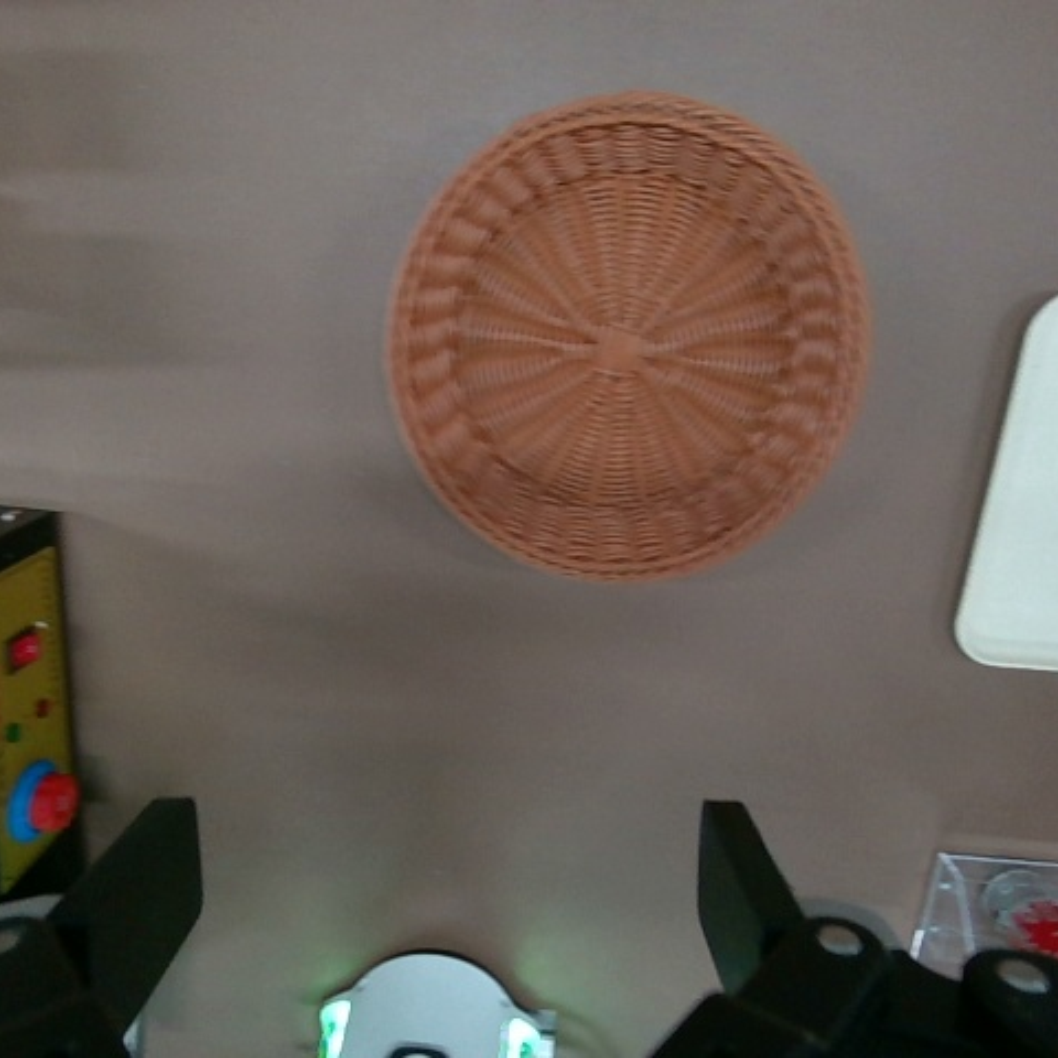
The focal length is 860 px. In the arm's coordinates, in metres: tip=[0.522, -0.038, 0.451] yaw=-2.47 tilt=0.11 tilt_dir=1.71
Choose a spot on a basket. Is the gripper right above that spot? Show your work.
Basket: pixel (629, 331)
Spot straight below the gripper: (534, 451)
Gap right in the picture ≈ 0.063 m
Gap up in the picture ≈ 0.079 m
Picture right, in the arm's axes = (cos(yaw), sin(yaw)) = (cos(-2.47), sin(-2.47)) = (-0.783, -0.622)
Picture up, in the arm's axes = (-sin(yaw), cos(yaw)) = (0.622, -0.783)
Move = gap right × picture right + gap up × picture up = 0.063 × (-0.783, -0.622) + 0.079 × (0.622, -0.783) = (0.000, -0.101) m
Target = tip + move = (0.522, -0.038) + (0.000, -0.101) = (0.522, -0.139) m
Length of the move = √(0.000² + (-0.101)²) = 0.101 m
Lined up (within 0.02 m)? 0.101 ≥ 0.02, so no
